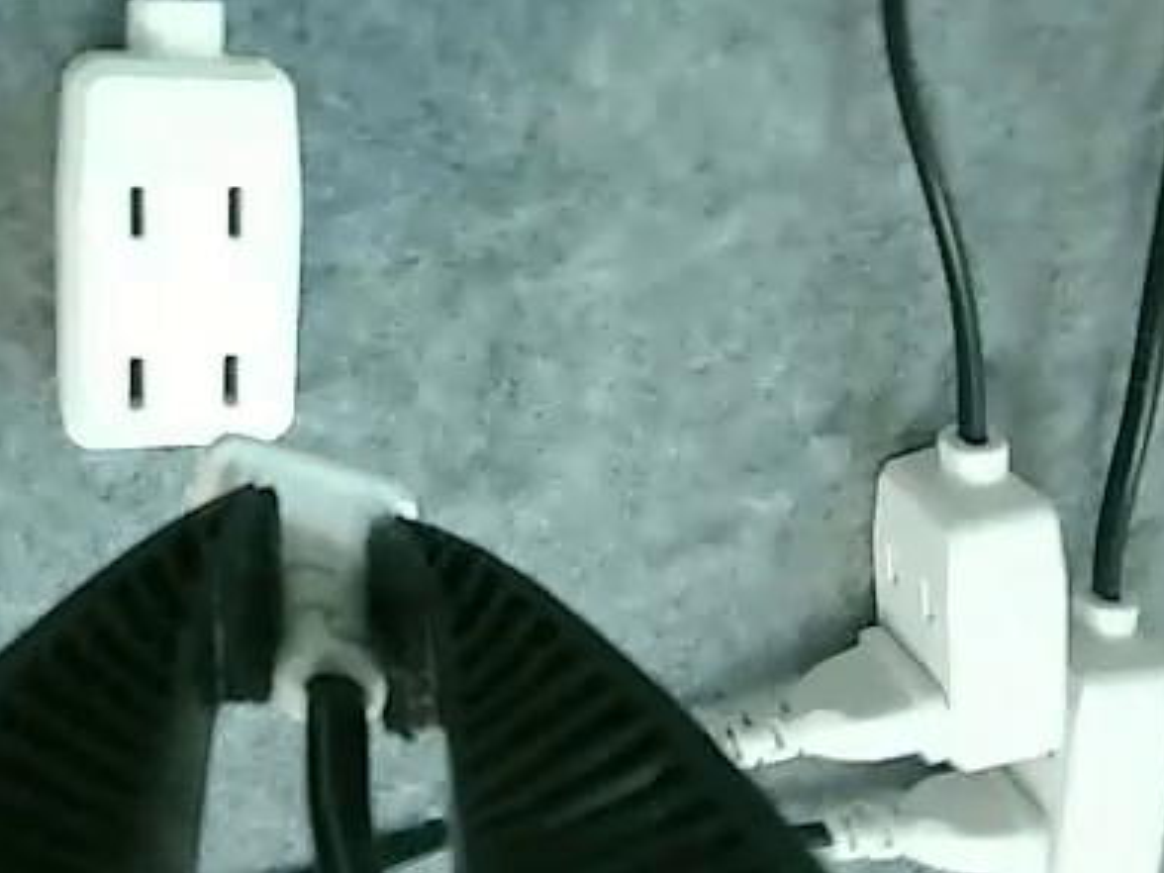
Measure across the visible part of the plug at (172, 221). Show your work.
Real size ≈ 2.9 cm
Edges: (57, 221), (298, 221)
Size in the image = 298 − 57 = 241 px
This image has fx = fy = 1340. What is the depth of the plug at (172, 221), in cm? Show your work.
Distance from the camera = focal length × real size ÷ size in the image = 1340 × 2.9 ÷ 241 = 16.1 cm
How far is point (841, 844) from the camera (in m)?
0.242
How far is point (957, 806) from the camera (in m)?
0.246
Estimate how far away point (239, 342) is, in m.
0.166
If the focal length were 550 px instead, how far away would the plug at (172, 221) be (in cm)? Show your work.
Distance from the camera = focal length × real size ÷ size in the image = 550 × 2.9 ÷ 241 = 6.6 cm
